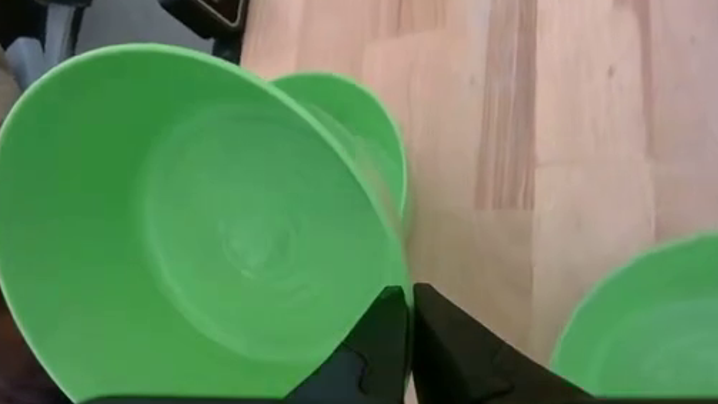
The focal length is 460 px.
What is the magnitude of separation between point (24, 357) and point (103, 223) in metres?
0.447

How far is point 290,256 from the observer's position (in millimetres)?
152

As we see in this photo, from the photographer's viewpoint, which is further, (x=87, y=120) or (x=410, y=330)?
(x=87, y=120)

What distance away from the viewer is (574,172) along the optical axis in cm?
20.9

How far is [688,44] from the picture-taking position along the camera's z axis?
203 mm

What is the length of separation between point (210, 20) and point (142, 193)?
181mm

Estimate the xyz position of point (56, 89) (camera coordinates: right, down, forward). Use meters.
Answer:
(-0.078, -0.029, 0.119)

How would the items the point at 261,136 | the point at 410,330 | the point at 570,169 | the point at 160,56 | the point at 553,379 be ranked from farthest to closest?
the point at 570,169 > the point at 261,136 > the point at 160,56 > the point at 410,330 > the point at 553,379

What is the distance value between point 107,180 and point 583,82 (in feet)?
0.670

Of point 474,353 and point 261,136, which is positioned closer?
point 474,353

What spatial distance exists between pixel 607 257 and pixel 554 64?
96 mm

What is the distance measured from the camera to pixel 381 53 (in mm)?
269

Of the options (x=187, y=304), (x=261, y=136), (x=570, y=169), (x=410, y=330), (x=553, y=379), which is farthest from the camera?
(x=570, y=169)

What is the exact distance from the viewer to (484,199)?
0.223 m

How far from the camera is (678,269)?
15.8cm

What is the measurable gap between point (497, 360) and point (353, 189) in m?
0.076

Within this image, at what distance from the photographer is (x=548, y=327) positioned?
19.7 centimetres

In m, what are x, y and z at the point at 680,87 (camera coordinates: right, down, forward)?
(0.138, -0.049, 0.200)

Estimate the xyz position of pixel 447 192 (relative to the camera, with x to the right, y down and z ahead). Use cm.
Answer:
(4.4, -0.5, 23.2)

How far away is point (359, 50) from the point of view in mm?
277

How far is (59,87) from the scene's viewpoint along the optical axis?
0.119 meters

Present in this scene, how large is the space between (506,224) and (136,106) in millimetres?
161

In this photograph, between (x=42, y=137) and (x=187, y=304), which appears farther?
(x=187, y=304)
